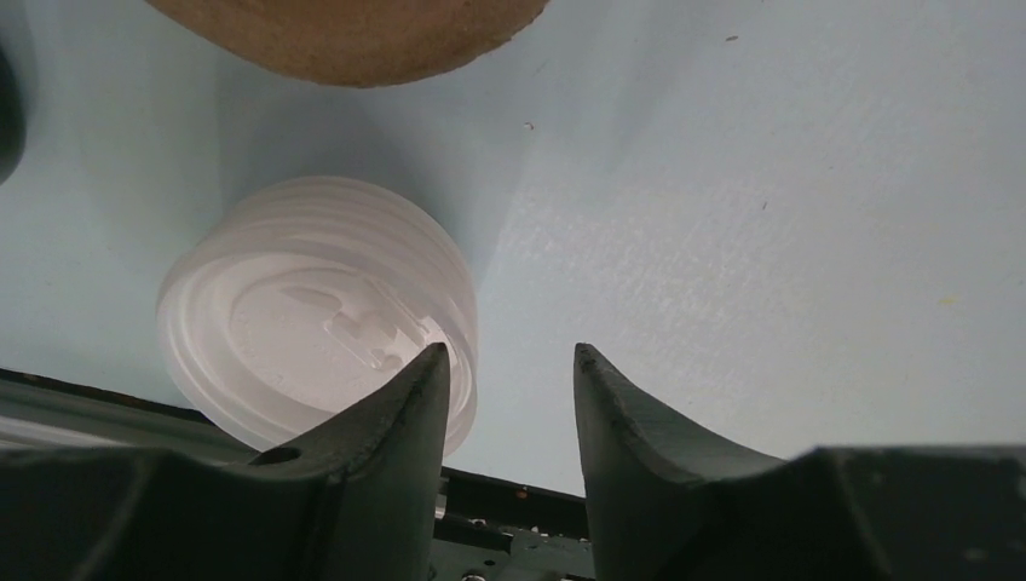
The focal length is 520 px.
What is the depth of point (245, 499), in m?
0.04
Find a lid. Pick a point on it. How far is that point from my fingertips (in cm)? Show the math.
Where the fingertips would meet: pixel (510, 354), depth ~ 14.9 cm
Lid: pixel (315, 327), depth ~ 15.4 cm
Ahead = object depth - fingertip depth = 15.4 - 14.9 = 0.5 cm
Right of the fingertips ~ -5.8 cm
Down from the fingertips ~ -0.7 cm
Total distance = sqrt(ahead**2 + right**2 + down**2) = sqrt(0.5**2 + (-5.8)**2 + (-0.7)**2) = 5.9 cm
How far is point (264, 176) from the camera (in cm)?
16.8
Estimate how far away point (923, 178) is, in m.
0.17
